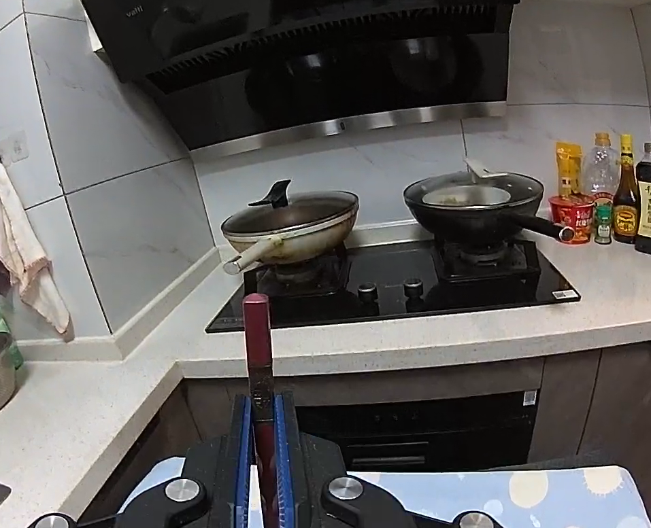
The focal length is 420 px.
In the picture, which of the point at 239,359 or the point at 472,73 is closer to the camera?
the point at 239,359

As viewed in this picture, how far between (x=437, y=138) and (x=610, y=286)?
609 millimetres

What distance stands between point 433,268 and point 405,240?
0.257 metres

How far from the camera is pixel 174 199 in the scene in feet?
3.598

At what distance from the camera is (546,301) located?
0.720 m

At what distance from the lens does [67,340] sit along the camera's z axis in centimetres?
78.8

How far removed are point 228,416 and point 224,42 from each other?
0.790m

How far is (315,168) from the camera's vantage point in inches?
47.07

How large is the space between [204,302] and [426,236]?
24.87 inches

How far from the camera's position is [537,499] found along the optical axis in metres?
0.398

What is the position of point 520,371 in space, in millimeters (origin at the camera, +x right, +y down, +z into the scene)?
(350, 178, 671)

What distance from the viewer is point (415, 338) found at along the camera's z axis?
70.2 centimetres

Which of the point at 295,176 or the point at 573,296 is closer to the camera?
the point at 573,296

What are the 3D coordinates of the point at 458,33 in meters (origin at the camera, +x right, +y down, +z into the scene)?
(0.325, -0.539, 0.848)

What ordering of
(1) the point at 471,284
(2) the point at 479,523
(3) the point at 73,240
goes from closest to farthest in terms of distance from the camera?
(2) the point at 479,523 < (3) the point at 73,240 < (1) the point at 471,284

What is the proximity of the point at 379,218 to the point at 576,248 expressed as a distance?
567 millimetres

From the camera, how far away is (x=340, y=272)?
0.976 meters

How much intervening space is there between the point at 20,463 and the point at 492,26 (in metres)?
1.262

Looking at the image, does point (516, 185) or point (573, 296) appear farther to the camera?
point (516, 185)

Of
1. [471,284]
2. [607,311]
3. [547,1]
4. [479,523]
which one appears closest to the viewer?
[479,523]

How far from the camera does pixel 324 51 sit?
91.7cm

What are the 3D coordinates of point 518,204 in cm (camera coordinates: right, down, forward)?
(38.4, -12.2, 76.9)

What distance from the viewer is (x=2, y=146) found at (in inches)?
25.85
